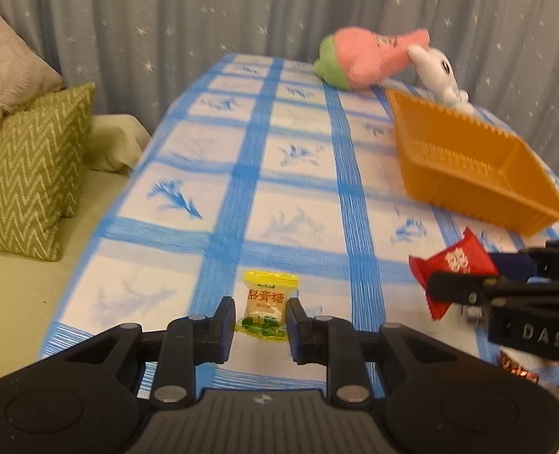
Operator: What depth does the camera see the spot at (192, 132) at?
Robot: 374 millimetres.
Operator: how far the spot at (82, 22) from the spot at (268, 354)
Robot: 1028 millimetres.
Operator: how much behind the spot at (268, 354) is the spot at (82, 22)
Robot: 462 millimetres.
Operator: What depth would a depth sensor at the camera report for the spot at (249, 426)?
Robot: 51 millimetres.
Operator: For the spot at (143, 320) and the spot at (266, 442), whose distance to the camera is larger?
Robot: The spot at (143, 320).
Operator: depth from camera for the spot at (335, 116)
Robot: 466 millimetres.
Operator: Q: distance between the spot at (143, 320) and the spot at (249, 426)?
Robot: 167 millimetres.
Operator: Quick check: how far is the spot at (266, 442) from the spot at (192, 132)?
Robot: 380 millimetres.
